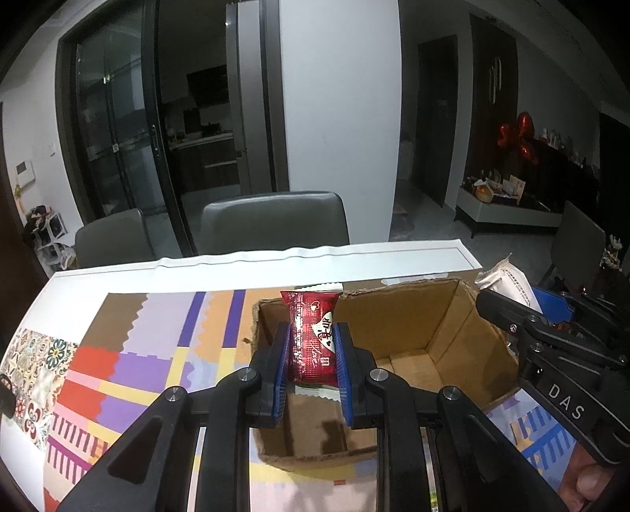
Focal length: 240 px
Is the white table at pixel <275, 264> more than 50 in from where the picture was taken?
no
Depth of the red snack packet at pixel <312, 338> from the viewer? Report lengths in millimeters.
105 mm
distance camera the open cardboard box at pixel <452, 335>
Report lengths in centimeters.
26.2 cm
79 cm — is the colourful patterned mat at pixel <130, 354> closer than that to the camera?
yes
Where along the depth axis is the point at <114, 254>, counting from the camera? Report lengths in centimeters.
60.6 cm
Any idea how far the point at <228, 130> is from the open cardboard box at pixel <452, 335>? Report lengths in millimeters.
3445 mm
